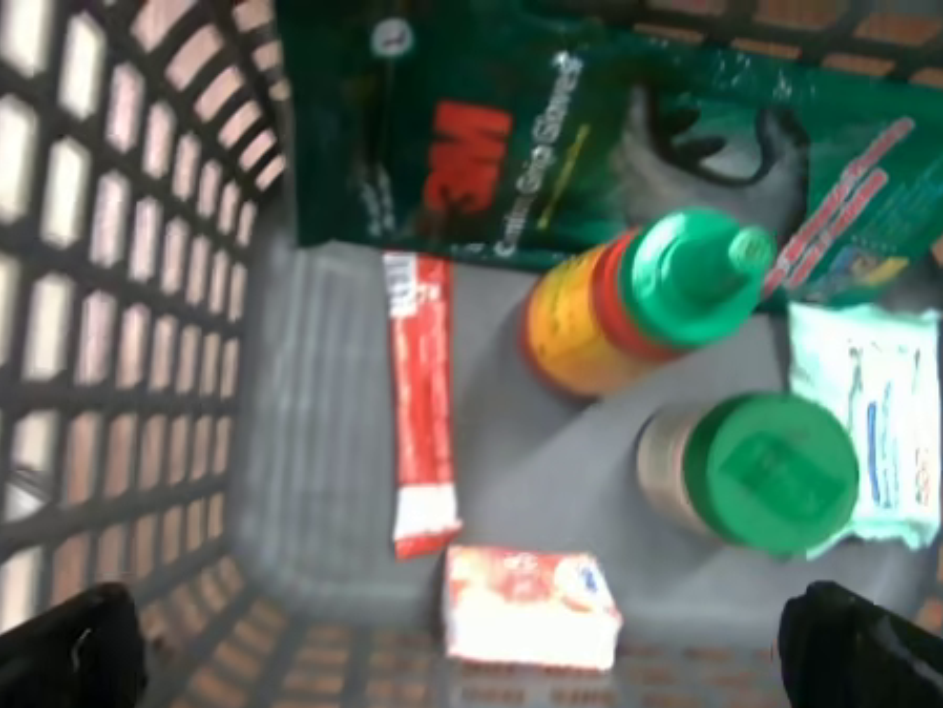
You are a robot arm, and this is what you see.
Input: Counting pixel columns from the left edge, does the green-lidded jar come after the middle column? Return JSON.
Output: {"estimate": "yes"}
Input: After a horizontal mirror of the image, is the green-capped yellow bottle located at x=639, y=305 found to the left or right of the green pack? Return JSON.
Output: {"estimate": "left"}
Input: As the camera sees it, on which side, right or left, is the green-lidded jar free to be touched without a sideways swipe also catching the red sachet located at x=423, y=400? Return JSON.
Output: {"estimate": "right"}
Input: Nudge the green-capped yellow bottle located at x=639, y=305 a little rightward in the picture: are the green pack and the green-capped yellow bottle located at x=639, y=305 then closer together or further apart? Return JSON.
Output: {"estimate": "further apart"}
